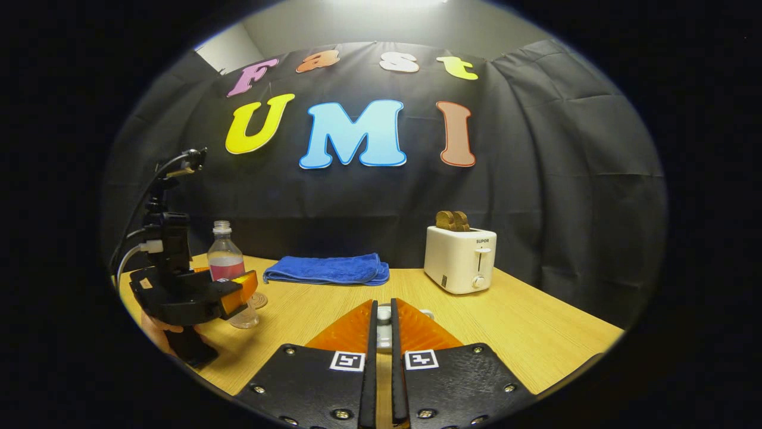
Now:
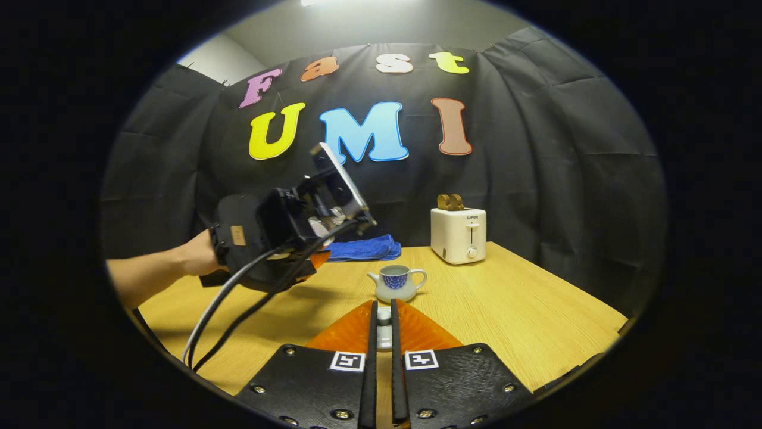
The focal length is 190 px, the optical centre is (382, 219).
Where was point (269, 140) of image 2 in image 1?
[248, 133]
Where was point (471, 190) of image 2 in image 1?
[472, 207]
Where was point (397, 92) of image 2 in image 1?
[399, 91]
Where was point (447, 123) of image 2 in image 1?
[452, 129]
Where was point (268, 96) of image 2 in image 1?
[258, 85]
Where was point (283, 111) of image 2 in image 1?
[270, 101]
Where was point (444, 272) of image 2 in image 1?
[445, 303]
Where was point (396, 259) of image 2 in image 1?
[384, 285]
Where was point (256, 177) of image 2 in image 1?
[227, 172]
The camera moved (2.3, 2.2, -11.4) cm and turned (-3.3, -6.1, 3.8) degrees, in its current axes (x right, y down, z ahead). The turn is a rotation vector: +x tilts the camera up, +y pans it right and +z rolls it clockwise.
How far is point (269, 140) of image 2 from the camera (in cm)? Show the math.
In image 1: (248, 133)
Lens distortion: too large to triangulate
Depth by eye ~ 68.4 cm
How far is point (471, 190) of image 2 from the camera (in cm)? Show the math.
In image 1: (472, 207)
Lens distortion: too large to triangulate
Depth by eye ~ 70.7 cm
